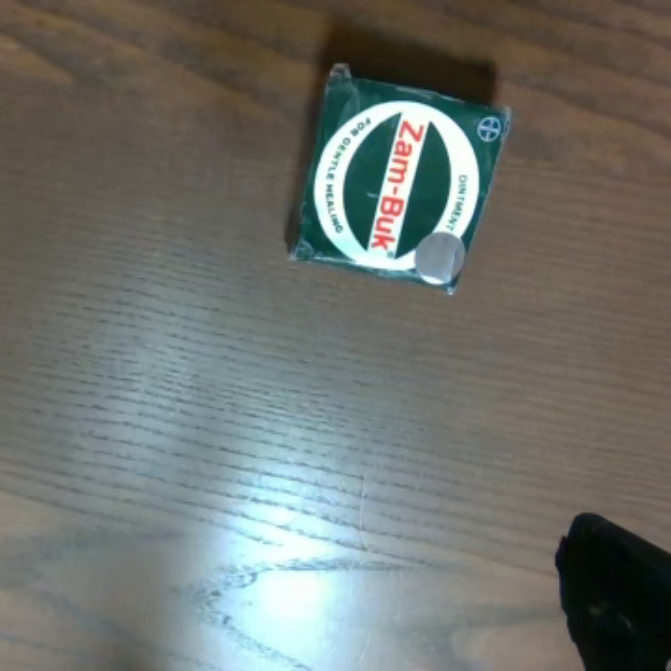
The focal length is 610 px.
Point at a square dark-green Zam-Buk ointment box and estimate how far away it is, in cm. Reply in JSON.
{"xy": [407, 151], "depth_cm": 19.9}
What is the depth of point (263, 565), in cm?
27.6
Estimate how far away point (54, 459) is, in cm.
26.3
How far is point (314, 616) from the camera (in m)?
0.283
